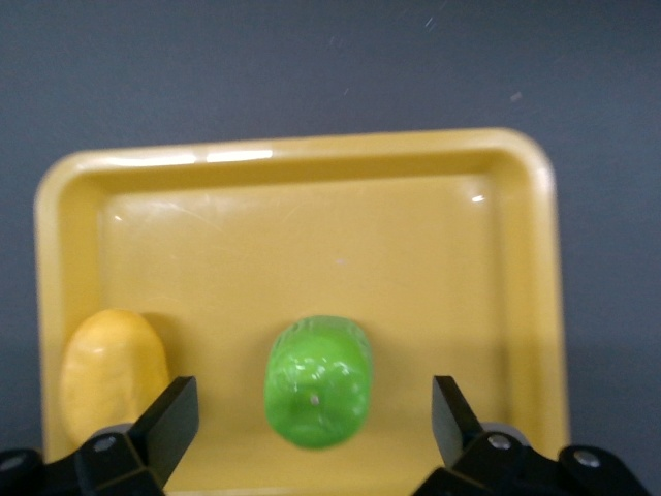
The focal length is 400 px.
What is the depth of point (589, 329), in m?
0.281
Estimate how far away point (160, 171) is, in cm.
26.9
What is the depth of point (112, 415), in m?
0.228
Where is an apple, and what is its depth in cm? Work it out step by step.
Location: (319, 381)
Opposite edges: (265, 376), (371, 387)
Span in pixels = sqrt((371 - 265)^2 + (387 - 376)^2) = 107 px
True span: about 5.7 cm
Distance from the camera = focal length * true span / span in pixels = 400 * 5.7 / 107 = 21.3 cm
